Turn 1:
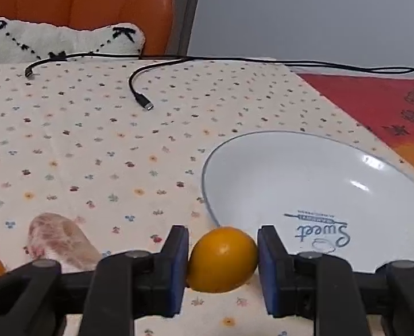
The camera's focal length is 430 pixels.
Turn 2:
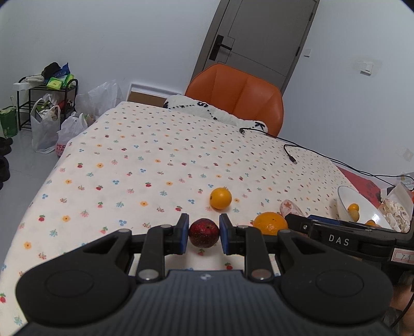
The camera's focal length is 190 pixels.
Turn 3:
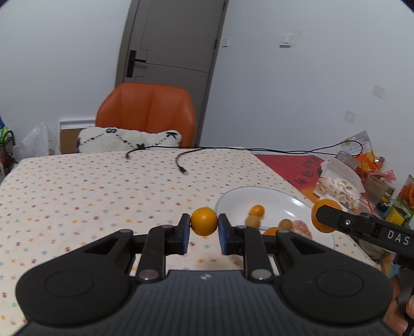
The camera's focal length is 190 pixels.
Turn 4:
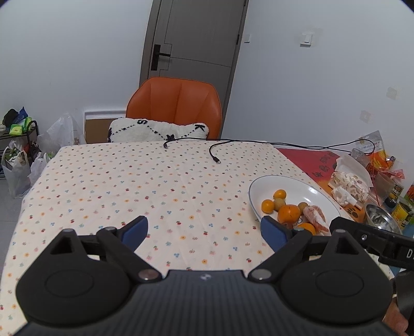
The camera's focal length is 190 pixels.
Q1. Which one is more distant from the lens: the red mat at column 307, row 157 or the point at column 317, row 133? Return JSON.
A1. {"answer": "point at column 317, row 133"}

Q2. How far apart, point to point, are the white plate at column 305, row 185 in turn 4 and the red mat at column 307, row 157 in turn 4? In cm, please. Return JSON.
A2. {"answer_cm": 33.9}

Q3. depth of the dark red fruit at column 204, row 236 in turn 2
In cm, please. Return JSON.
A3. {"answer_cm": 13.5}

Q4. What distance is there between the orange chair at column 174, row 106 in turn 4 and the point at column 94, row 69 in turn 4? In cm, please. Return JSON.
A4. {"answer_cm": 96.2}

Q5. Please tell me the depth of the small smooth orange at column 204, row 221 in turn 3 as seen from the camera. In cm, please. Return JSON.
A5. {"answer_cm": 13.8}

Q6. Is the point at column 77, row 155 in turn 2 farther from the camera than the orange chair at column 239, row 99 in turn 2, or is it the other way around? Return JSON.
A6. {"answer": "orange chair at column 239, row 99 in turn 2"}

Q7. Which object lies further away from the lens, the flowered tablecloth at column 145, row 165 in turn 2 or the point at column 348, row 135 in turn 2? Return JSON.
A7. {"answer": "point at column 348, row 135 in turn 2"}

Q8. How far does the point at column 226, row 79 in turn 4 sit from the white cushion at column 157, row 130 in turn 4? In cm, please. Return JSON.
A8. {"answer_cm": 119.4}

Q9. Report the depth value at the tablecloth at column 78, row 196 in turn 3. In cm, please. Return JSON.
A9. {"answer_cm": 28.5}

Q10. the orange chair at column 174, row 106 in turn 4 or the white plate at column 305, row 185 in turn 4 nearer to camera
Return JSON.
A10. {"answer": "white plate"}

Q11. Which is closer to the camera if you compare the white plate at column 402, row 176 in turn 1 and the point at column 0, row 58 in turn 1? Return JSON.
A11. {"answer": "white plate at column 402, row 176 in turn 1"}

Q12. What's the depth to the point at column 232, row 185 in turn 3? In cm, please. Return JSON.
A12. {"answer_cm": 42.8}

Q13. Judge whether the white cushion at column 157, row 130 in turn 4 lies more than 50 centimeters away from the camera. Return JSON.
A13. {"answer": true}

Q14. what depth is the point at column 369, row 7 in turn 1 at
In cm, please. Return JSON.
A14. {"answer_cm": 103.7}

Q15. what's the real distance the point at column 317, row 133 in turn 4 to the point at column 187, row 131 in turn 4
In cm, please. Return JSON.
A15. {"answer_cm": 73.5}

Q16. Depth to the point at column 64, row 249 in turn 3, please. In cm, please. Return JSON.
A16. {"answer_cm": 18.9}

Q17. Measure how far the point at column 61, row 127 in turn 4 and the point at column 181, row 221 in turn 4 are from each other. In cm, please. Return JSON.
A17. {"answer_cm": 143.1}

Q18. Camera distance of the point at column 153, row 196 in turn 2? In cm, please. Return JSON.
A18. {"answer_cm": 20.1}

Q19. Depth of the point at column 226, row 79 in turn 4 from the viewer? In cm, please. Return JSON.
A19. {"answer_cm": 170.8}

